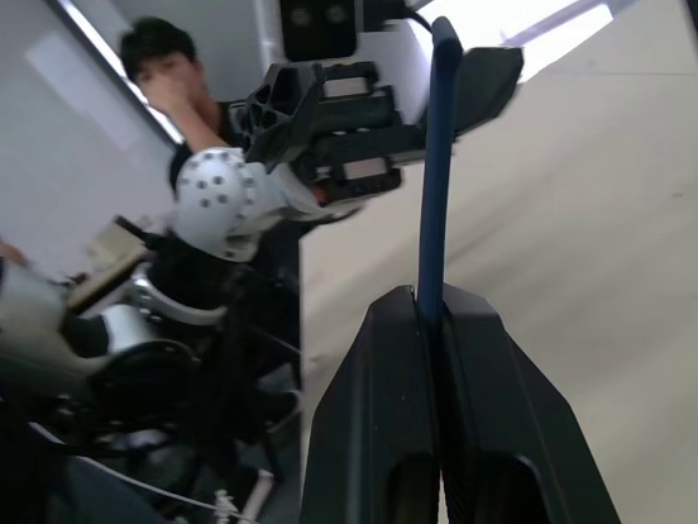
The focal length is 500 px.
Input: Between point column 52, row 349 and point column 596, row 58, what's closest to the camera? Use a full sentence.
Output: Of point column 52, row 349 and point column 596, row 58, nearest the camera position is point column 52, row 349.
Input: which is deeper point column 348, row 155 or point column 225, row 257
Use a full sentence.
Output: Checking point column 348, row 155 against point column 225, row 257, the farther from the camera turns out to be point column 225, row 257.
Input: Compared with point column 299, row 179, is point column 63, row 382 farther from the camera?
Output: yes
Input: From where this photo was taken, how far away is point column 363, row 342? Use a full sentence.
Output: Point column 363, row 342 is at a depth of 7.6 cm.
